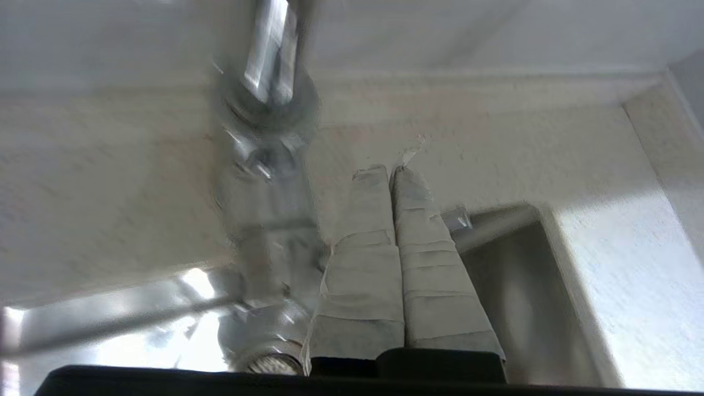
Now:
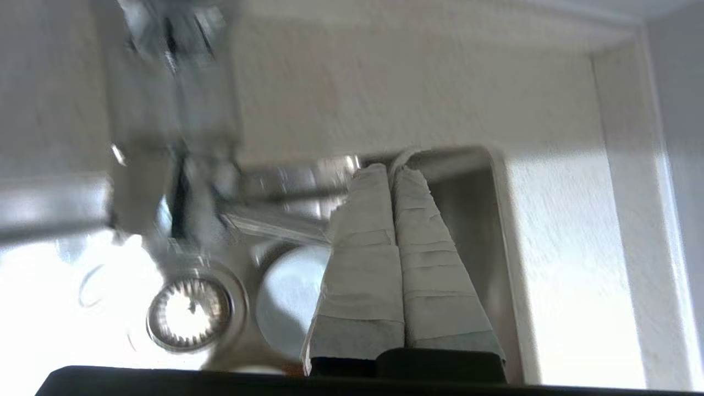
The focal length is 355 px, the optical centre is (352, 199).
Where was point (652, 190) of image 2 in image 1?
out of view
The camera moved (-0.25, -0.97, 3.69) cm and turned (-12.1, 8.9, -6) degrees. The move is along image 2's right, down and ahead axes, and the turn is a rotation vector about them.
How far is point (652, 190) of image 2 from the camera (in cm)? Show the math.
In image 1: out of view, so can't triangulate
Estimated depth ≈ 42.1 cm
